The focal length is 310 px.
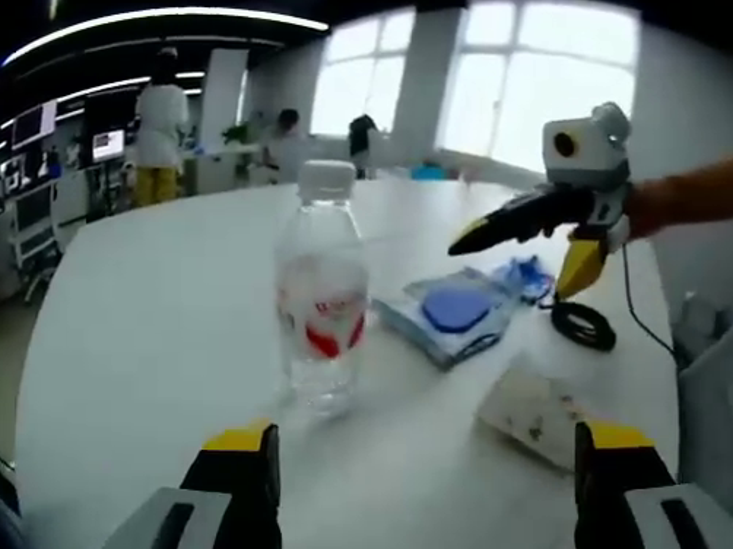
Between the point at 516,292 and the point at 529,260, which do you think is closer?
the point at 516,292

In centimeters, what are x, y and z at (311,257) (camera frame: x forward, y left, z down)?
(16.7, 3.0, -0.9)

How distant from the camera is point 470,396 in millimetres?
248

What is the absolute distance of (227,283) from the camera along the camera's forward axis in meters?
0.395

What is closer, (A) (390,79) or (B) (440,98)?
(B) (440,98)

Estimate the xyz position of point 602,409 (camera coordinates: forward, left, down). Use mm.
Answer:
(221, -231, 134)

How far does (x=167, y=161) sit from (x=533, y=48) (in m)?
3.248

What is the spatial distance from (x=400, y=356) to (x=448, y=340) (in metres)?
0.055

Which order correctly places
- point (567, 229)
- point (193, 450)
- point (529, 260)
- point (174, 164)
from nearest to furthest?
point (193, 450)
point (529, 260)
point (567, 229)
point (174, 164)

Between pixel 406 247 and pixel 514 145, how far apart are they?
2.400 meters

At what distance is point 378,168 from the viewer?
6.422ft

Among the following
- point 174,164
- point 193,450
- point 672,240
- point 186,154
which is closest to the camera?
point 193,450

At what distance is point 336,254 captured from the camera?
0.551 feet

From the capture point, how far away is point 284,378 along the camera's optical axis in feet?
0.834

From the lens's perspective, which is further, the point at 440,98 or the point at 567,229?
the point at 440,98

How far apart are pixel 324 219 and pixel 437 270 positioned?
35.0 centimetres

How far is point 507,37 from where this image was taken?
2.046 meters

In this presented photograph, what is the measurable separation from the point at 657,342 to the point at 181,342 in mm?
672

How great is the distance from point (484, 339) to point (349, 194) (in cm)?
23.3

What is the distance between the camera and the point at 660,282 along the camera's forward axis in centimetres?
60.8

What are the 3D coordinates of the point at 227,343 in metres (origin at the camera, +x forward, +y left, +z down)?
(0.287, 0.144, 0.067)

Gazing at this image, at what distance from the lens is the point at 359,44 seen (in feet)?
10.757

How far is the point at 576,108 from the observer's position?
1.837m
